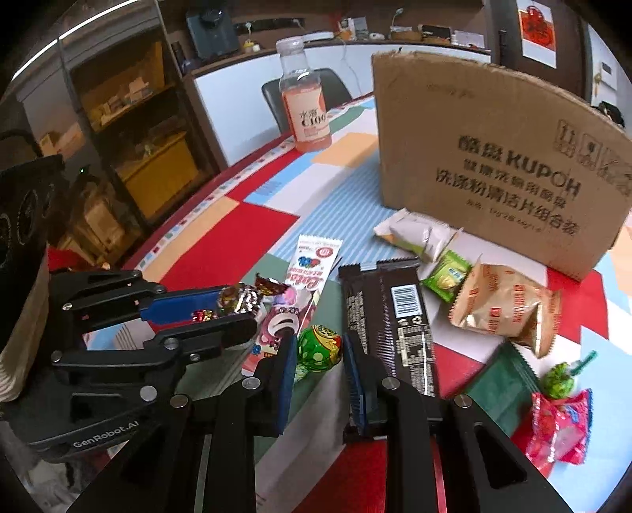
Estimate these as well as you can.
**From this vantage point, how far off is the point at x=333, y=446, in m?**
0.117 meters

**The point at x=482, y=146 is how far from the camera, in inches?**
5.0 inches

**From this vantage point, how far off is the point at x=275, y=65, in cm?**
80.0 centimeters

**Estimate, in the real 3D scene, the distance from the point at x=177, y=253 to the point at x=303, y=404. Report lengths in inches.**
8.9 inches

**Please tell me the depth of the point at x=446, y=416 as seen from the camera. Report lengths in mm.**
62 millimeters

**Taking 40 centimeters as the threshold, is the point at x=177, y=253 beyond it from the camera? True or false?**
false

